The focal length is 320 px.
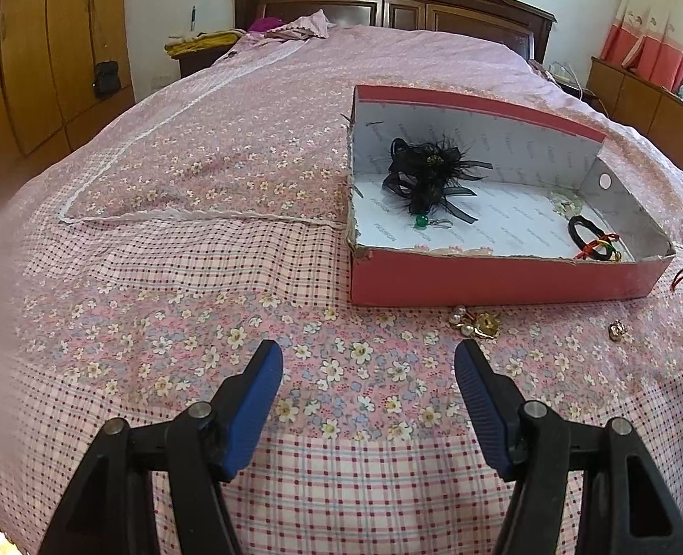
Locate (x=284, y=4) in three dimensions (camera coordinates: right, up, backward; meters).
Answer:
(-0.374, 1.575, -1.311)

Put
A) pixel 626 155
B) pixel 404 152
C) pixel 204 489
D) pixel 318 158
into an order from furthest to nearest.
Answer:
pixel 626 155, pixel 318 158, pixel 404 152, pixel 204 489

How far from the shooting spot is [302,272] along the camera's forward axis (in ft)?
0.661

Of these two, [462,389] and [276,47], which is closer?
[462,389]

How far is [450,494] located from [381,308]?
0.364 ft

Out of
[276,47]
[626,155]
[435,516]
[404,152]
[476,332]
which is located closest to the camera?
[435,516]

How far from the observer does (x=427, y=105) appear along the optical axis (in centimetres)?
23.7

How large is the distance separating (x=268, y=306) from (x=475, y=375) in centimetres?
12.1

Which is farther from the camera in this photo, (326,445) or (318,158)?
(318,158)

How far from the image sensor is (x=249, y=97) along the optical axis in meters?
0.482

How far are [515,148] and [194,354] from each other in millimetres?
320

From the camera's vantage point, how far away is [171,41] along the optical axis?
1.243 m

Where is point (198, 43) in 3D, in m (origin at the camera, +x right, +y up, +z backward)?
(-0.821, 1.270, -1.258)

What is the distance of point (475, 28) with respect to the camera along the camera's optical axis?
133.4 cm

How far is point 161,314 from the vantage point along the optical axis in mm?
174

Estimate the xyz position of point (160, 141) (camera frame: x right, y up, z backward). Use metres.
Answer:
(-0.243, 0.176, -0.342)

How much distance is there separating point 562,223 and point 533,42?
2.103m

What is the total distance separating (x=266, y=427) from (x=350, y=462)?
4.1cm

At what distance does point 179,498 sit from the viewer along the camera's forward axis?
0.046m

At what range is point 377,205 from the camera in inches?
9.96

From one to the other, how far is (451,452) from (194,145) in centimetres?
38.7

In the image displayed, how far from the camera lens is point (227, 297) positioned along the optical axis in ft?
0.600

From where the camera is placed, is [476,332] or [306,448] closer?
[306,448]
